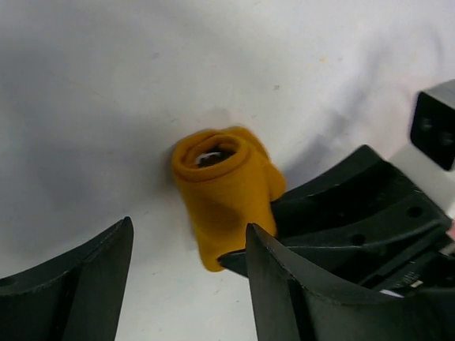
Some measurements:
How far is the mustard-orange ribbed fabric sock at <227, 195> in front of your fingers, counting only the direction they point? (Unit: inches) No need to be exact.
It's 1 in.
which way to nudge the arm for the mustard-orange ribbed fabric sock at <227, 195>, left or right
That's right.
